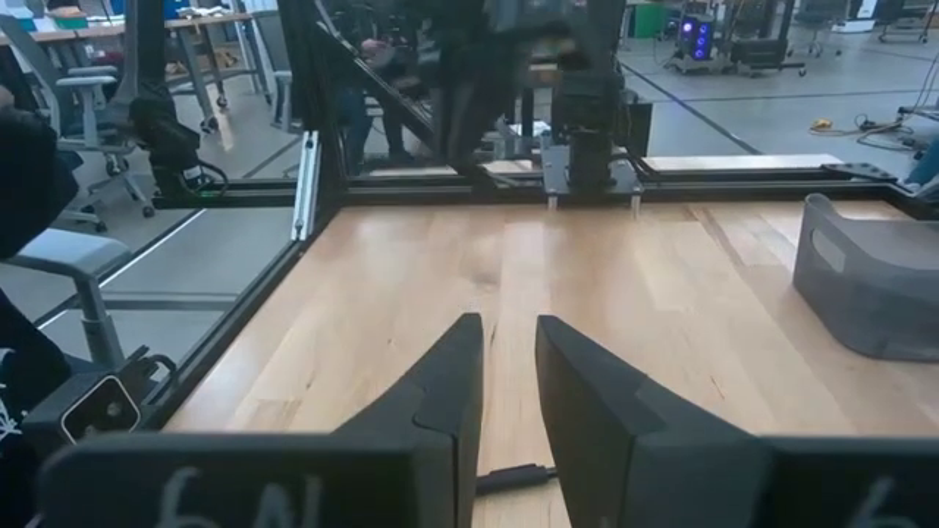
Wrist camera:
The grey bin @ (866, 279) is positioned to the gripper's right.
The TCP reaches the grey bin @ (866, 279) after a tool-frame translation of 0.275 m to the right, 0.076 m down and 0.219 m forward.
